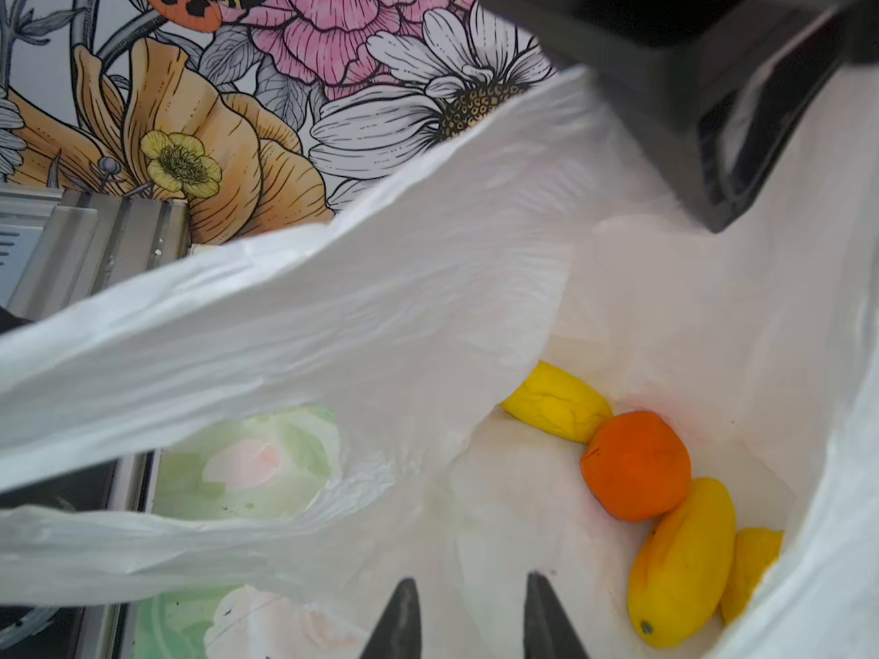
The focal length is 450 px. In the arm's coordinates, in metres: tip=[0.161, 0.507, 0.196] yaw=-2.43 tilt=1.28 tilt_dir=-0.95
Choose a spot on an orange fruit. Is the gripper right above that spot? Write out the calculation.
Orange fruit: pixel (636, 464)
Where the gripper would land: below the picture
Gap right in the picture ≈ 0.171 m
Gap up in the picture ≈ 0.143 m
Picture right, in the arm's axes = (cos(yaw), sin(yaw)) = (cos(-2.43), sin(-2.43)) = (-0.757, -0.653)
Picture up, in the arm's axes = (-sin(yaw), cos(yaw)) = (0.653, -0.757)
Move = gap right * picture right + gap up * picture up = 0.171 * (-0.757, -0.653) + 0.143 * (0.653, -0.757) = (-0.036, -0.220) m
Goal = tip + move = (0.161, 0.507) + (-0.036, -0.220) = (0.125, 0.287) m
Length of the move = sqrt((-0.036)^2 + (-0.220)^2) = 0.223 m
Lined up (within 0.02 m)? 0.223 >= 0.02, so no
